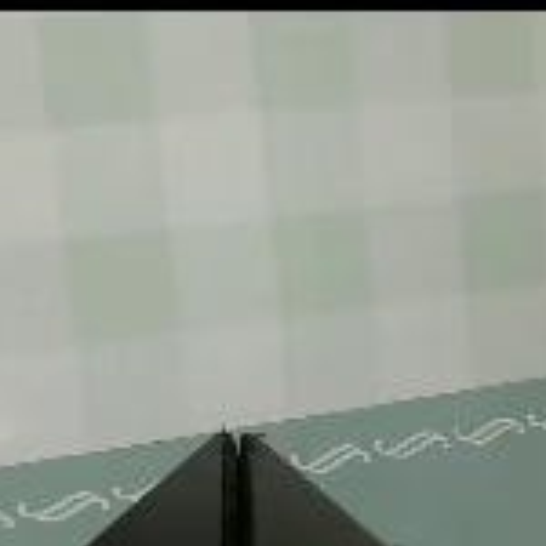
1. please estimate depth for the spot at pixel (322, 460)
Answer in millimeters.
About 342 millimeters
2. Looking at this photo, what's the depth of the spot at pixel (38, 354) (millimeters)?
About 310 millimeters
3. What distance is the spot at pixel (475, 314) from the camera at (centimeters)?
About 35.9 centimeters
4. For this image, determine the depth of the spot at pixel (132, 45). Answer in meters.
About 0.317 meters
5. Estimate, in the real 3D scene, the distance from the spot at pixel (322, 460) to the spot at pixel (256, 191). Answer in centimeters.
About 10.8 centimeters
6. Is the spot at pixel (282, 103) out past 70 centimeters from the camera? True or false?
False
